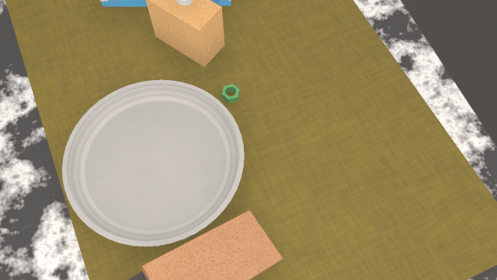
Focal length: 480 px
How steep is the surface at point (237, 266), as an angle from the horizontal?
Approximately 18 degrees.
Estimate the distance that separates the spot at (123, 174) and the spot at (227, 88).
Approximately 130 millimetres.
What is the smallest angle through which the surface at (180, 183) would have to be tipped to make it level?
Approximately 0 degrees.
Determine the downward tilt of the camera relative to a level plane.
Approximately 64 degrees.
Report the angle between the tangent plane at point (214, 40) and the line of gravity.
Approximately 0 degrees.
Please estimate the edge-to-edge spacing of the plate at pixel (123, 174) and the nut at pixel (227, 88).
Approximately 11 millimetres.
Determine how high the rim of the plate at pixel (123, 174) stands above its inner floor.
Approximately 12 millimetres.
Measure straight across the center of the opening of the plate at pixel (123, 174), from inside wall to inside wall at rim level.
Approximately 157 millimetres.
